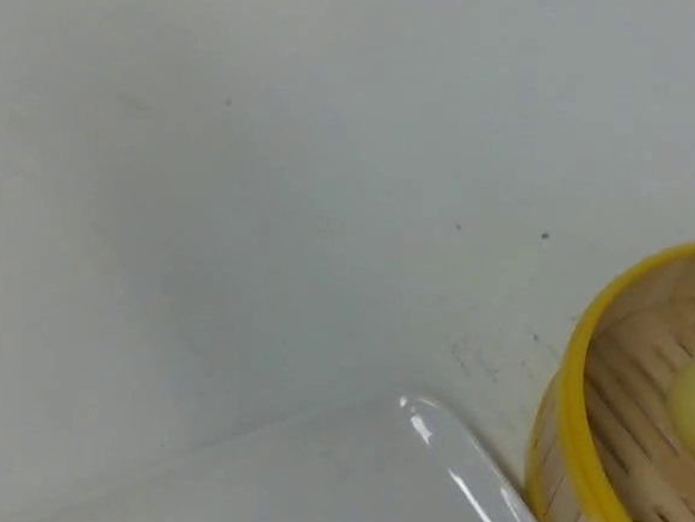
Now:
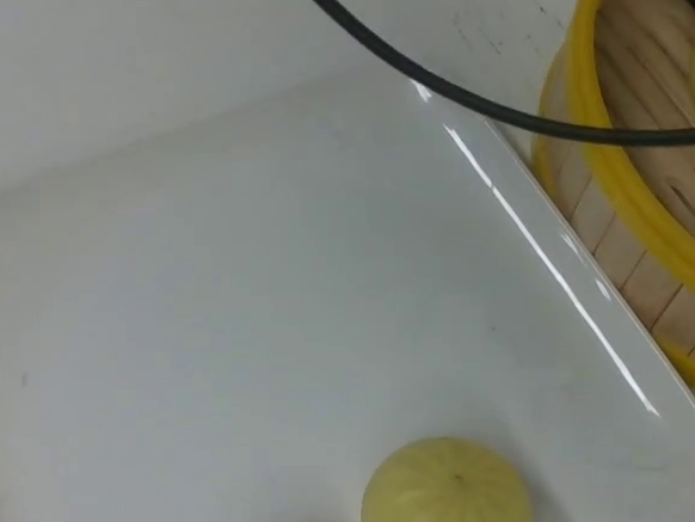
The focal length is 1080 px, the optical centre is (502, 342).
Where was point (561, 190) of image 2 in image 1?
[553, 521]
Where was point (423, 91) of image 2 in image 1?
[420, 420]
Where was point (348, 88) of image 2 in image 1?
[349, 417]
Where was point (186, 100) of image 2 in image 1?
[194, 430]
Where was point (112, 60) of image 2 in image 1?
[127, 391]
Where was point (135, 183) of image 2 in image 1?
[138, 515]
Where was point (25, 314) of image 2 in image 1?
out of view
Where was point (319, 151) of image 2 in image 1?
[318, 479]
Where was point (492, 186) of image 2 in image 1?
[485, 514]
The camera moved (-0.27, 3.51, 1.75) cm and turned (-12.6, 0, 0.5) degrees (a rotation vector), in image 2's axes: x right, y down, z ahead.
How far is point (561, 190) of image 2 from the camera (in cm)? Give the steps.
Same point in image 1: (553, 521)
Lens distortion: small
Without the rotation = (553, 521) rotated by (12.6, 0, -0.5) degrees = (553, 281)
Shift in y = 281 - 190 = 91 px
Pixels from centre = 281 - 342 = -61 px
Depth = (focal length × move down - pixels from centre × move ahead) / shift = (1080 × 3.51 - (-61) × 1.75) / 91 = (3790.8 - (-106.75)) / 91 = 3897.55 / 91 = 42.8 cm
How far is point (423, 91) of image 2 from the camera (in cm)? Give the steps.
Same point in image 1: (420, 420)
Lens distortion: small
Without the rotation = (420, 420) rotated by (12.6, 0, -0.5) degrees = (419, 182)
Shift in y = 182 - 91 = 91 px
Pixels from centre = 182 - 342 = -160 px
Depth = (focal length × move down - pixels from centre × move ahead) / shift = (1080 × 3.51 - (-160) × 1.75) / 91 = (3790.8 - (-280)) / 91 = 4070.8 / 91 = 44.7 cm
